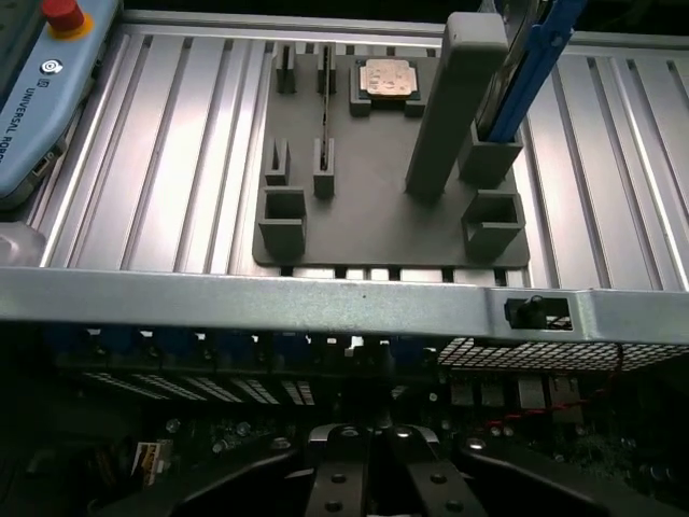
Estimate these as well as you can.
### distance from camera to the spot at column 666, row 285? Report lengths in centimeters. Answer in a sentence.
Looking through the camera, the spot at column 666, row 285 is about 31.7 centimetres away.

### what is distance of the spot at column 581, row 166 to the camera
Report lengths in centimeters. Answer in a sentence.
The scene depth at the spot at column 581, row 166 is 36.6 centimetres.

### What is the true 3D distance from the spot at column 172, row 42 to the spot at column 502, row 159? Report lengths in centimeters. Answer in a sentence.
The distance separating the spot at column 172, row 42 and the spot at column 502, row 159 is roughly 34.4 centimetres.

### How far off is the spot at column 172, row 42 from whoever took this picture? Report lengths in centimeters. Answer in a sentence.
Along the camera's viewing axis, the spot at column 172, row 42 is 42.6 centimetres out.

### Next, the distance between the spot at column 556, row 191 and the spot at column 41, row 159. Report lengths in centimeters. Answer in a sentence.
Measured in 3D, the distance from the spot at column 556, row 191 to the spot at column 41, row 159 is 41.7 centimetres.

